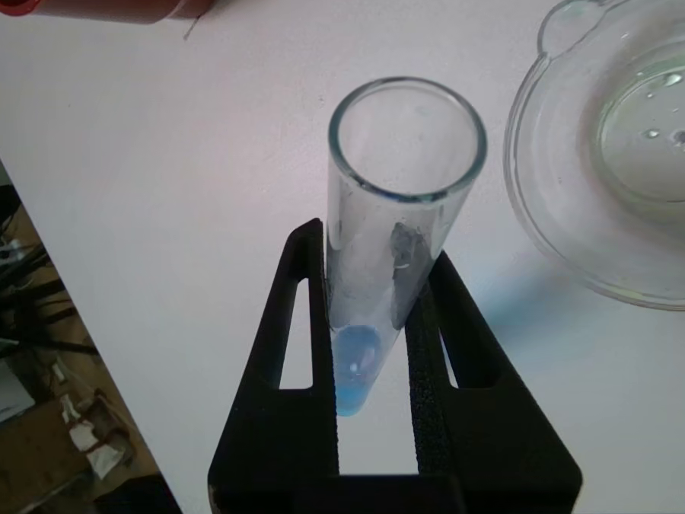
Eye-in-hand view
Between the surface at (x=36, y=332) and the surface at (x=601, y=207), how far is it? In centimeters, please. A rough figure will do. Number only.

259

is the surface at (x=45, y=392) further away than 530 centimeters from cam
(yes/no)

no

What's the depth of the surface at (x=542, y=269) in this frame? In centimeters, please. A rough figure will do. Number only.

20

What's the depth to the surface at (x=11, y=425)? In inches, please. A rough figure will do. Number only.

80

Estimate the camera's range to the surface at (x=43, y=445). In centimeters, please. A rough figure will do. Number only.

207

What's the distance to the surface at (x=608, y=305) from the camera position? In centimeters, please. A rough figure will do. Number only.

19

